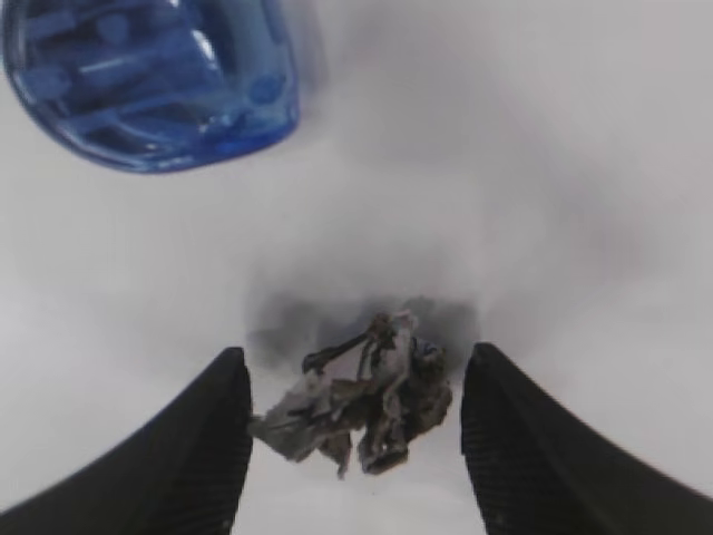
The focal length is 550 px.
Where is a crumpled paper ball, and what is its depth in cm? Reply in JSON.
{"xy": [357, 412], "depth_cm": 10.8}
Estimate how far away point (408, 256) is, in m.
0.113
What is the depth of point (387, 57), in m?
0.095
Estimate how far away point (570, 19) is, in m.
0.091
